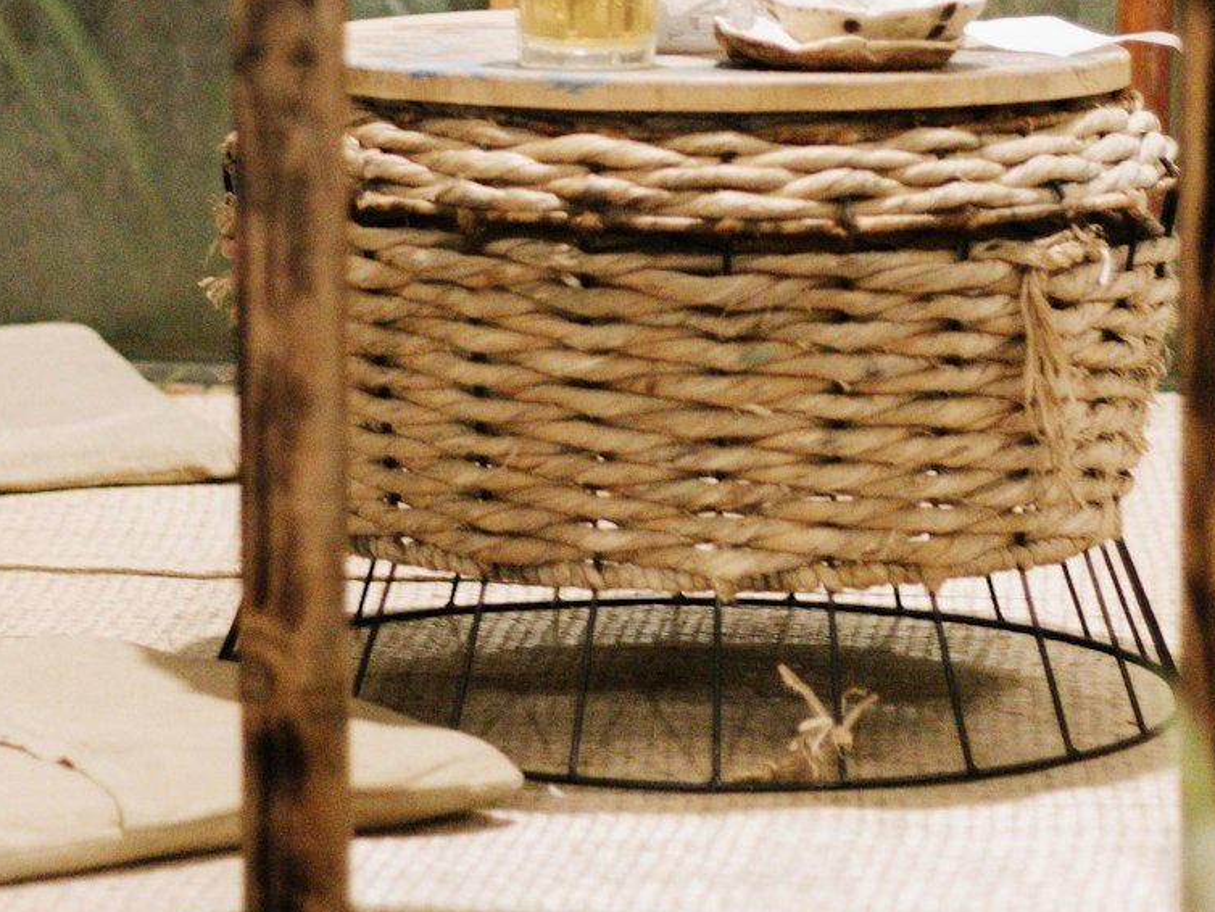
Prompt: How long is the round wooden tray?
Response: about 42 cm

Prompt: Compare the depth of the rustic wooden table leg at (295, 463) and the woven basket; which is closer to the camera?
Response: the rustic wooden table leg

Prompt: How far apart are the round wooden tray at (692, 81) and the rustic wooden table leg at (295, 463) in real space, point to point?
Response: about 43 cm

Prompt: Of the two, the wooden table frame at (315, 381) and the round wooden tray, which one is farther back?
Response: the round wooden tray

